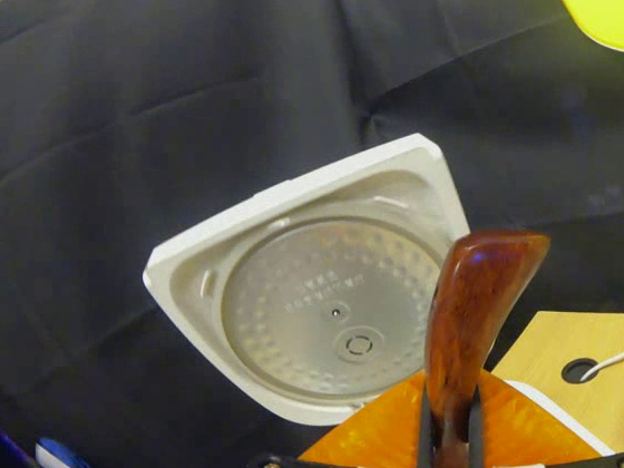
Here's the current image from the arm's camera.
(1) State how much farther from the camera the spot at pixel (175, 67) is than the spot at pixel (529, 135). Answer in m. Digits only.
Solution: 0.227
(2) How far away does the spot at pixel (315, 21) sit from the point where this was shot in m? Digits only.
Solution: 0.677
(3) distance from camera to the spot at pixel (454, 167) in m? Digits only.
Solution: 0.650
(4) How far from the camera would you say the spot at pixel (239, 400) is in m? Digits only.
Solution: 0.897
(5) I want to know how far the spot at pixel (249, 22) is from the spot at pixel (315, 21). Answer in m. Digits only.
Solution: 0.197
(6) What is the depth value of the spot at pixel (249, 22) in m? Digits only.
Solution: 0.751
